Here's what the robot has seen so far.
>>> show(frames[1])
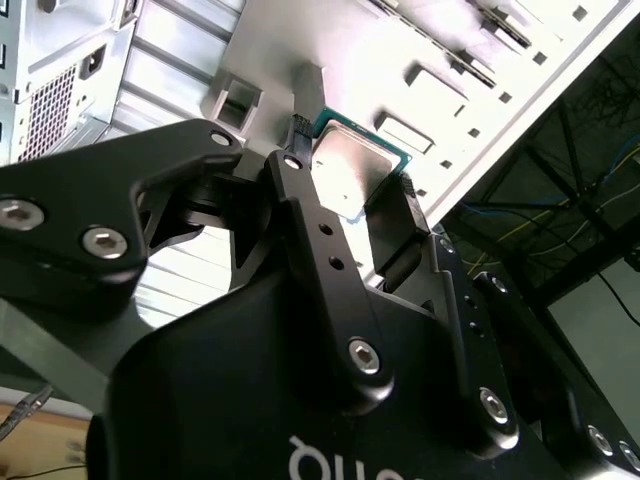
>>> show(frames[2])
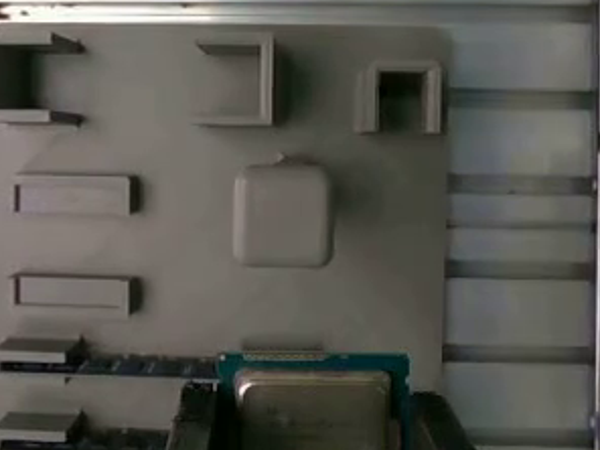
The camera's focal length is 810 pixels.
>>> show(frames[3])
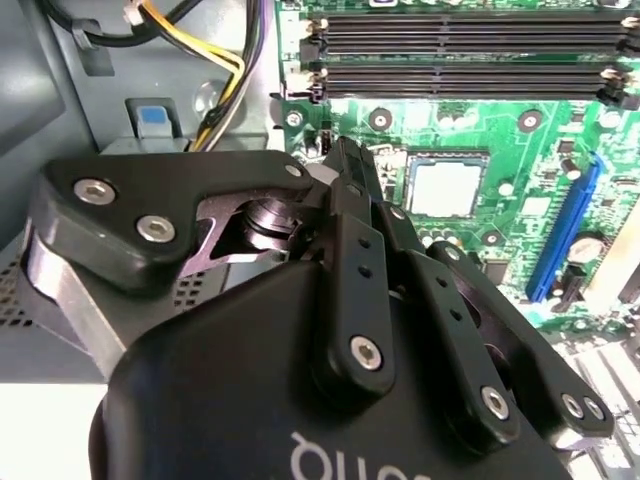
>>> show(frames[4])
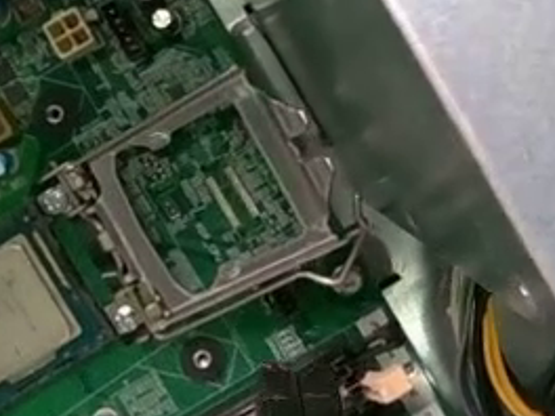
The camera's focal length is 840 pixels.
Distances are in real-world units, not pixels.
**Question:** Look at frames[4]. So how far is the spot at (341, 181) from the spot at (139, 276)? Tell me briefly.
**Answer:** It comes to 5.9 centimetres.

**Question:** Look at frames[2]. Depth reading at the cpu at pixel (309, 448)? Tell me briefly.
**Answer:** It's 15.8 centimetres away.

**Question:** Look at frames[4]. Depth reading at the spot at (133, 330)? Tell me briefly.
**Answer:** The spot at (133, 330) sits about 22.1 centimetres away.

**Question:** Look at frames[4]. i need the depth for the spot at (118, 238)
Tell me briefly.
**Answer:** Somewhere near 21.2 centimetres.

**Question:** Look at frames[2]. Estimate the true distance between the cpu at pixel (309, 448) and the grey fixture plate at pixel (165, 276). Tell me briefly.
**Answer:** That's roughly 22.9 centimetres.

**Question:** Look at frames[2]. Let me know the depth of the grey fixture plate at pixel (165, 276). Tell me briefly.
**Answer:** 37.6 centimetres from the camera.

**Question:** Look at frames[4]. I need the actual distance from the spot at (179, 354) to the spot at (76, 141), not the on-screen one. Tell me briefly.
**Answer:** Approximately 6.2 centimetres.

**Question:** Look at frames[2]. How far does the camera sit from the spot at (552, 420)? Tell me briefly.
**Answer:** It's roughly 38.3 centimetres from the lens.

